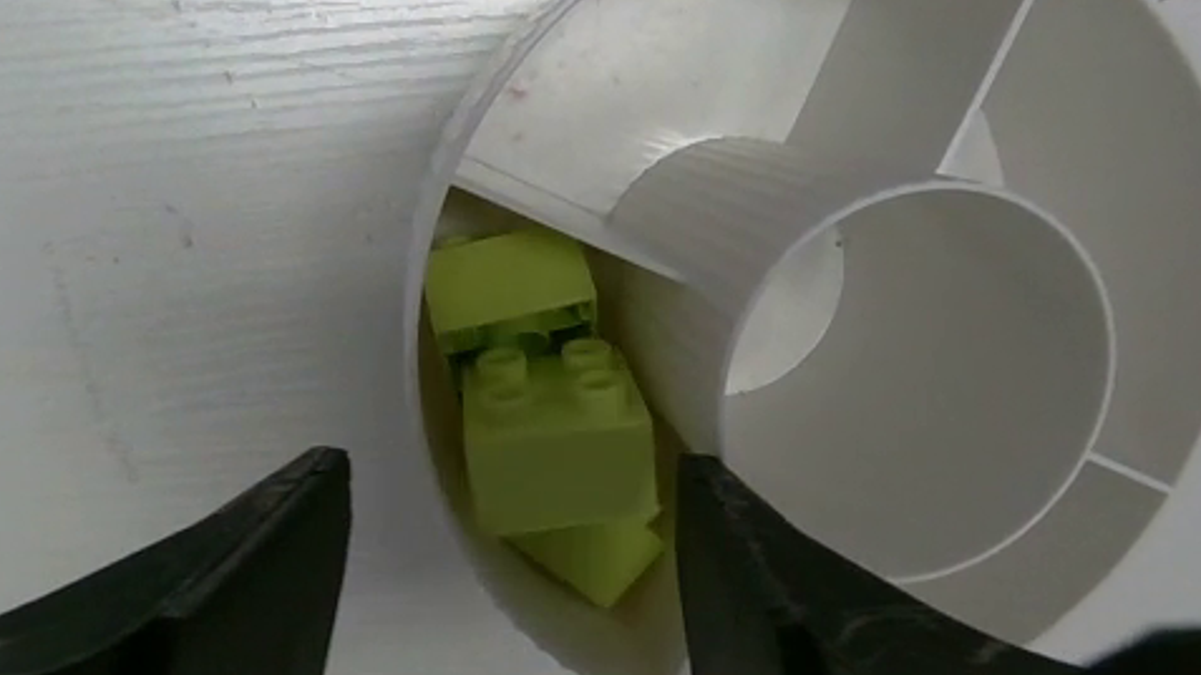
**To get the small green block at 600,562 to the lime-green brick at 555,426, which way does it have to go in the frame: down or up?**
Up

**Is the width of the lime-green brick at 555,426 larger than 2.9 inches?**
No

